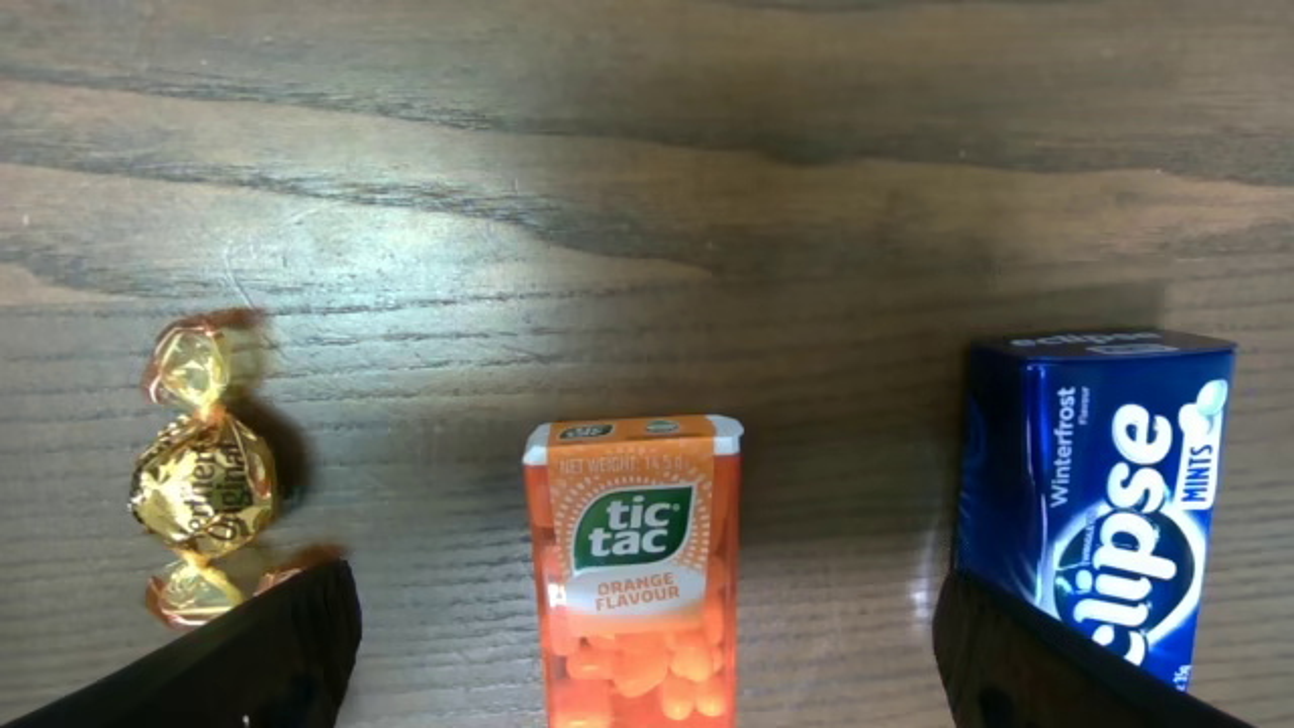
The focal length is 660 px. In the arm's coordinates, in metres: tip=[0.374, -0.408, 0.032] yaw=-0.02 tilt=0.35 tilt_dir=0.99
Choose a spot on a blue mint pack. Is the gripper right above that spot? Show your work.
Blue mint pack: pixel (1104, 496)
Going straight down, the gripper lands at: (621, 554)
Offset right in the picture: about 0.084 m
Offset up in the picture: about 0.011 m
Picture right, in the arm's axes = (cos(yaw), sin(yaw)) = (cos(-0.02), sin(-0.02)) = (1.000, -0.020)
Picture up, in the arm's axes = (-sin(yaw), cos(yaw)) = (0.020, 1.000)
Move = offset right * picture right + offset up * picture up = 0.084 * (1.000, -0.020) + 0.011 * (0.020, 1.000) = (0.084, 0.009) m
Target = tip + move = (0.374, -0.408) + (0.084, 0.009) = (0.458, -0.399) m
Length of the move = sqrt(0.084^2 + 0.009^2) = 0.084 m
Lined up (within 0.02 m)? 0.084 >= 0.02, so no
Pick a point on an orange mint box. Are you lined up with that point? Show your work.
Orange mint box: pixel (635, 585)
Going straight down, the gripper lands at: (621, 554)
Offset right in the picture: about 0.003 m
Offset up in the picture: about -0.006 m
Picture right, in the arm's axes = (cos(yaw), sin(yaw)) = (cos(-0.02), sin(-0.02)) = (1.000, -0.020)
Picture up, in the arm's axes = (-sin(yaw), cos(yaw)) = (0.020, 1.000)
Move = offset right * picture right + offset up * picture up = 0.003 * (1.000, -0.020) + (-0.006) * (0.020, 1.000) = (0.003, -0.006) m
Target = tip + move = (0.374, -0.408) + (0.003, -0.006) = (0.377, -0.414) m
Length of the move = sqrt(0.003^2 + (-0.006)^2) = 0.007 m
Lined up (within 0.02 m)? 0.007 < 0.02, so yes
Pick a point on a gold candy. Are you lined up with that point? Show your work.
Gold candy: pixel (203, 486)
Going straight down, the gripper lands at: (621, 554)
Offset right in the picture: about -0.072 m
Offset up in the picture: about 0.012 m
Picture right, in the arm's axes = (cos(yaw), sin(yaw)) = (cos(-0.02), sin(-0.02)) = (1.000, -0.020)
Picture up, in the arm's axes = (-sin(yaw), cos(yaw)) = (0.020, 1.000)
Move = offset right * picture right + offset up * picture up = -0.072 * (1.000, -0.020) + 0.012 * (0.020, 1.000) = (-0.072, 0.013) m
Target = tip + move = (0.374, -0.408) + (-0.072, 0.013) = (0.302, -0.395) m
Length of the move = sqrt((-0.072)^2 + 0.013^2) = 0.073 m
Lined up (within 0.02 m)? 0.073 >= 0.02, so no
